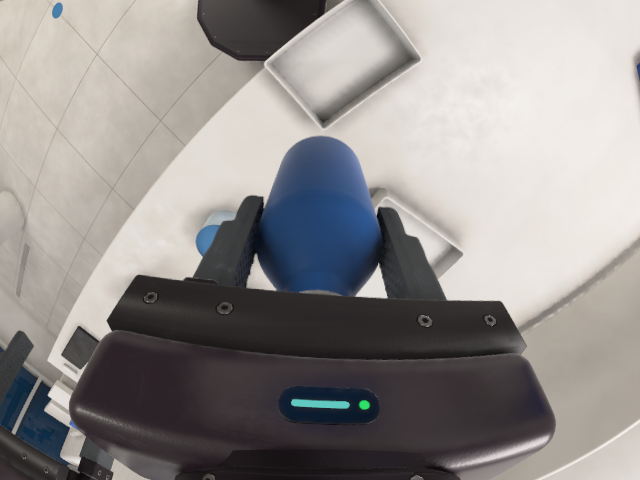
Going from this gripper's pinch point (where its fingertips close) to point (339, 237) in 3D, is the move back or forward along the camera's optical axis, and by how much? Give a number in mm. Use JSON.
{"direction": "back", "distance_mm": 44}

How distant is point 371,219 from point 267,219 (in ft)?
0.151

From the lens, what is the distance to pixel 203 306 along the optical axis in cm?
7.0

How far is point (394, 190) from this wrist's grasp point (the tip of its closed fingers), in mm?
499

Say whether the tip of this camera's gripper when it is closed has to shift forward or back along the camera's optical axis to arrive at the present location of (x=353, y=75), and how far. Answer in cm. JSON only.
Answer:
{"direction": "forward", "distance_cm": 33.1}

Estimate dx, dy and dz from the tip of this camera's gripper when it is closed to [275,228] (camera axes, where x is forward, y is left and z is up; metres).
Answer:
(-0.037, 0.019, -0.008)

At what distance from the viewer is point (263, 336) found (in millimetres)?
64

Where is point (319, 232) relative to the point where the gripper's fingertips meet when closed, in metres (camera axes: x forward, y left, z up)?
(-0.045, 0.000, -0.010)

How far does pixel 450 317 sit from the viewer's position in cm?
7.4

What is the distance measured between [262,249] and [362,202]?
0.162ft

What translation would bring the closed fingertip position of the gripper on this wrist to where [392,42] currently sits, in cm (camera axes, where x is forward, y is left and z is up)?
(29.3, -13.1, 34.5)

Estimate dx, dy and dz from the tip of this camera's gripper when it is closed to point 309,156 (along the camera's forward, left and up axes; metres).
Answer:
(0.006, 0.006, 0.035)

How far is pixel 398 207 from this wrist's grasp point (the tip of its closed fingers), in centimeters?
51.6

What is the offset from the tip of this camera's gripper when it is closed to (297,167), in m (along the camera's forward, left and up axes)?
(-0.005, 0.012, 0.026)

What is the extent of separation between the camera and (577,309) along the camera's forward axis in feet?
2.478

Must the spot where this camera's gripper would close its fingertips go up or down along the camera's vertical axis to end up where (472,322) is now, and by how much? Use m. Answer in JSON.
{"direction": "down", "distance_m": 0.035}

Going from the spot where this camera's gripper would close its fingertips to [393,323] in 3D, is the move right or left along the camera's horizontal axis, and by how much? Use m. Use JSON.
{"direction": "right", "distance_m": 0.018}

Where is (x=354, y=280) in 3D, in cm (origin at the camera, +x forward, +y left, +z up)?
(11.9, -1.4, -1.6)

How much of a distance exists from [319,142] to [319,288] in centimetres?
11.9

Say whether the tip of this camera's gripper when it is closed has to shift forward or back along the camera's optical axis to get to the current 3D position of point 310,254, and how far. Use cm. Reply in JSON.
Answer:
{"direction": "back", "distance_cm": 4.9}
